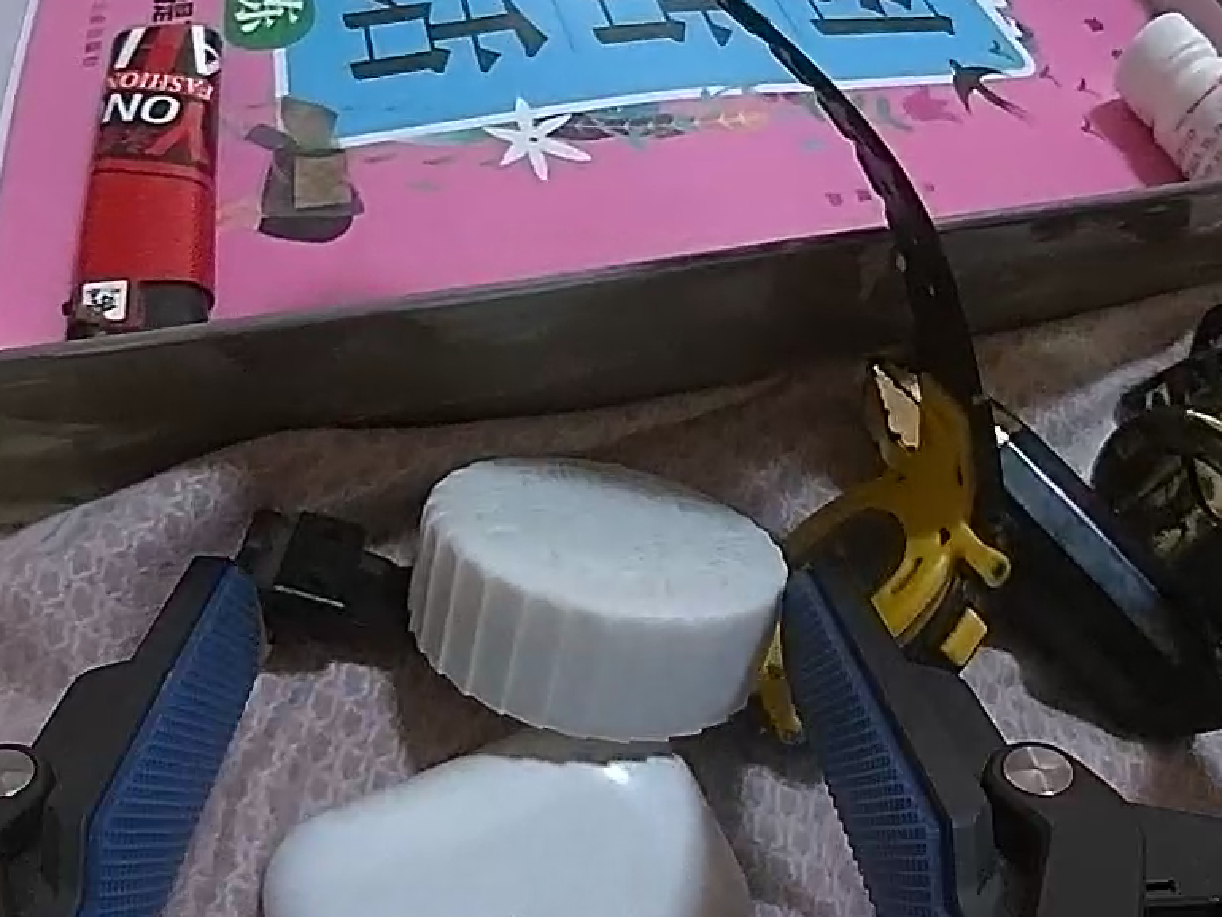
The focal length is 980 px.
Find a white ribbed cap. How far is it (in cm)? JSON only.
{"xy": [595, 614], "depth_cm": 10.8}
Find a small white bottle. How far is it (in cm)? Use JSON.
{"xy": [1206, 105], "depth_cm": 16.7}
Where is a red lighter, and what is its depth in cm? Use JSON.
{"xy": [150, 201], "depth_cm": 15.4}
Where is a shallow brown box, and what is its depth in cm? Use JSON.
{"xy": [166, 383], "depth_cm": 12.5}
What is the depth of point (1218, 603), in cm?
12.7
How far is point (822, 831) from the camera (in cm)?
12.2
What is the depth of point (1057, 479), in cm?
14.2
